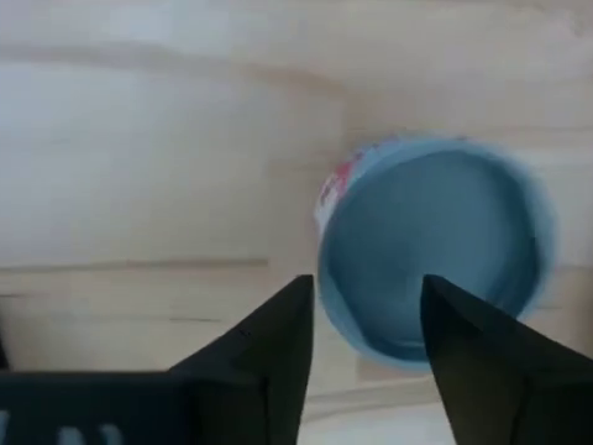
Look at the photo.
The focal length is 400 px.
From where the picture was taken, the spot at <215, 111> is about 12.8cm away.
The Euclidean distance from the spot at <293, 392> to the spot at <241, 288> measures 7.1cm.
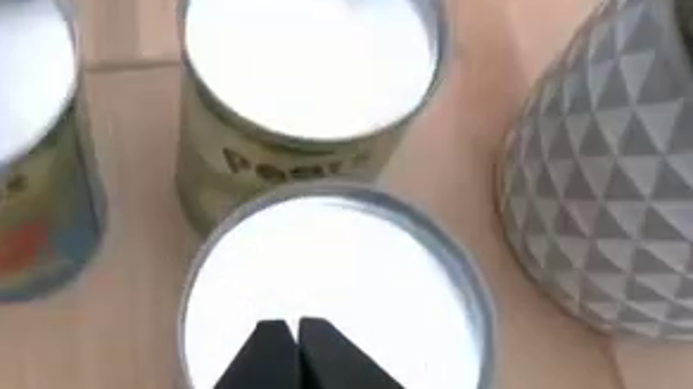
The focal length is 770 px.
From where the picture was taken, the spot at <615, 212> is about 27.9cm away.
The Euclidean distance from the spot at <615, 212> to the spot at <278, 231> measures 14.6cm.
